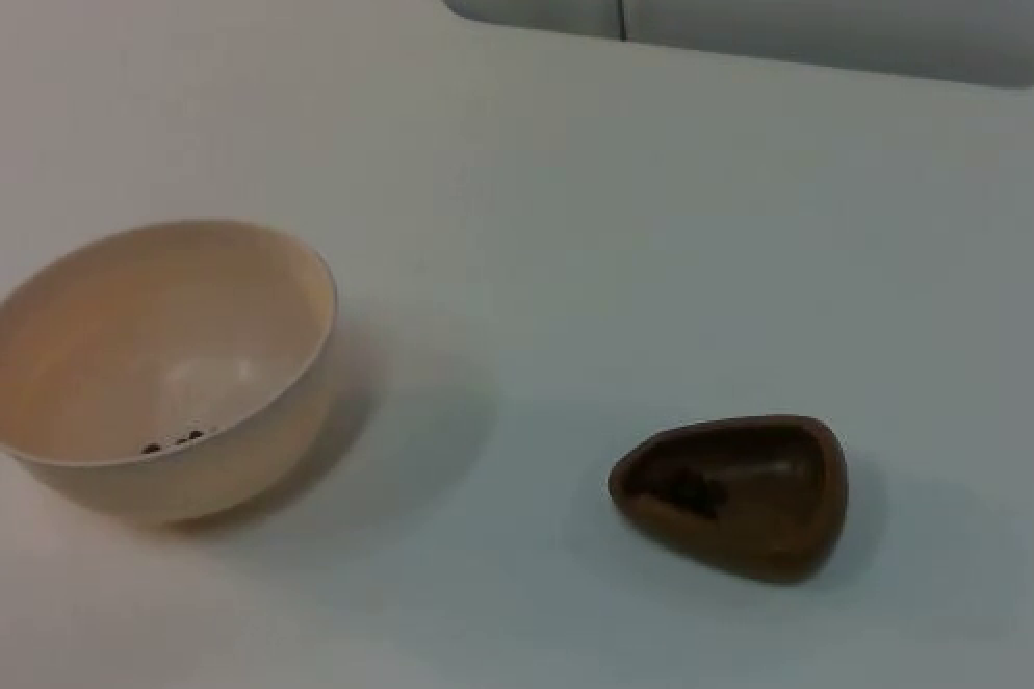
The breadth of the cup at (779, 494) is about 9.2 centimeters.
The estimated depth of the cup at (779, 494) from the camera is 50.8 centimeters.
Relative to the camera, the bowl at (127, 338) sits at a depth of 56.3 centimeters.
